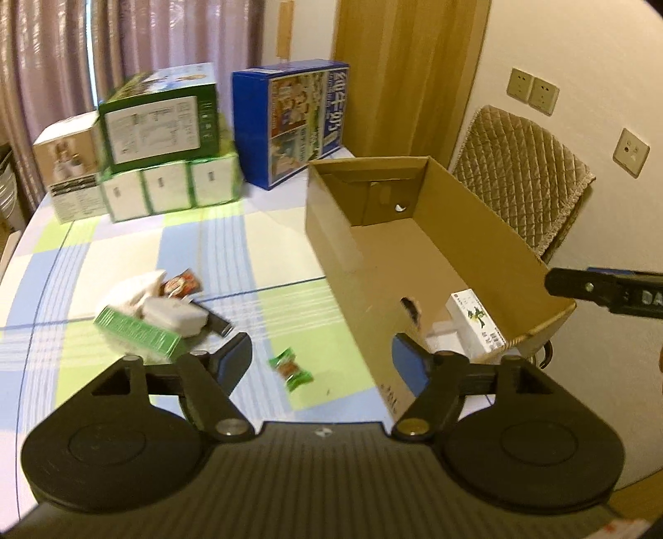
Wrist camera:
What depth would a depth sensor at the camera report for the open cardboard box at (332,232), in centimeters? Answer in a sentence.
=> Looking through the camera, the open cardboard box at (332,232) is about 36.9 centimeters away.
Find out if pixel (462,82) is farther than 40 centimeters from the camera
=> Yes.
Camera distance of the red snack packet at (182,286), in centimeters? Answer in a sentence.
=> By my estimate, the red snack packet at (182,286) is 37.8 centimeters from the camera.
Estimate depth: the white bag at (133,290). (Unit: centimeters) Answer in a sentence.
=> From where the picture was taken, the white bag at (133,290) is about 32.7 centimeters away.
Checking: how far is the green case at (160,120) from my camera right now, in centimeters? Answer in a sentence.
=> Seen from the camera, the green case at (160,120) lies at a depth of 39.8 centimeters.
